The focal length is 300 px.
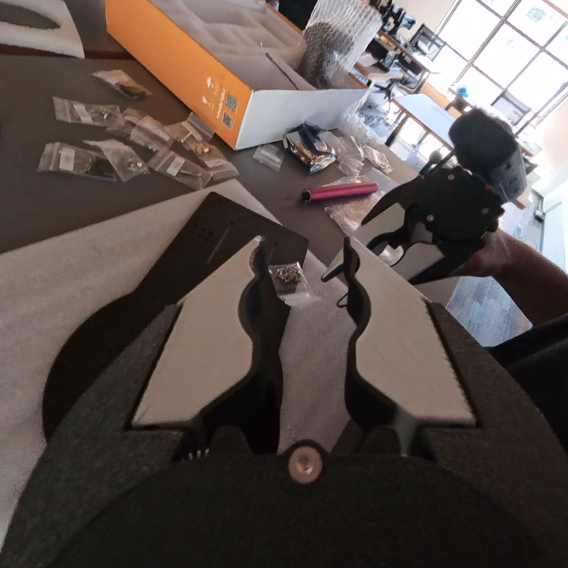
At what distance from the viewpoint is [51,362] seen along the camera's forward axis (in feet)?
0.72

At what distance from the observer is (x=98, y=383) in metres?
0.07

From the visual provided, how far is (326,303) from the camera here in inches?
13.12

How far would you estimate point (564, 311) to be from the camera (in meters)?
0.30

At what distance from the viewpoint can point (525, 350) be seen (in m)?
0.28

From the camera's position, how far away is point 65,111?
1.140ft

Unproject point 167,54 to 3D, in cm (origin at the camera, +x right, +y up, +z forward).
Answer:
(-15.4, 31.2, 41.1)

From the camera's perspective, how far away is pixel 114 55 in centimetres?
44.5

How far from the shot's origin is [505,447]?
2.21 inches

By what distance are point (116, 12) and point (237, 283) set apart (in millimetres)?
551

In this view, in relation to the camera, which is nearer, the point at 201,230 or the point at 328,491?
the point at 328,491

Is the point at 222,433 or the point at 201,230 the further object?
the point at 201,230

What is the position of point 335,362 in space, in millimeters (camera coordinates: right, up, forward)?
(53, -75, 298)

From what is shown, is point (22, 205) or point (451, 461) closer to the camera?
point (451, 461)

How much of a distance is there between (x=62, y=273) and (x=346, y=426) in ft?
0.86

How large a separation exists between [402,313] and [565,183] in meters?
6.50

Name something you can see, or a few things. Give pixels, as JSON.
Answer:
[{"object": "tall windows", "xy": [527, 24]}]

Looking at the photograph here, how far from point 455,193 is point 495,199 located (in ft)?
0.10
